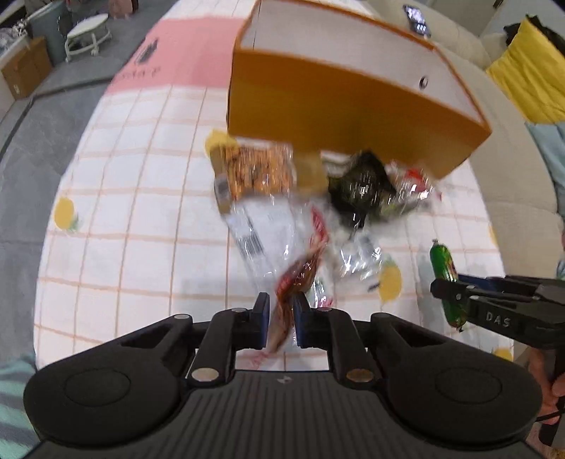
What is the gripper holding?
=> The gripper doesn't appear to be holding anything; a brown wrapped item lies just beyond its jaws.
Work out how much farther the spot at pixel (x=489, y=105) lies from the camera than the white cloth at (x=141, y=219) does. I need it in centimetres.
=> 28.6
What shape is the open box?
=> The open box is rectangular.
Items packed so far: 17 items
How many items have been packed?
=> 17 items
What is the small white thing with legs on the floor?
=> It looks like a small white stool.
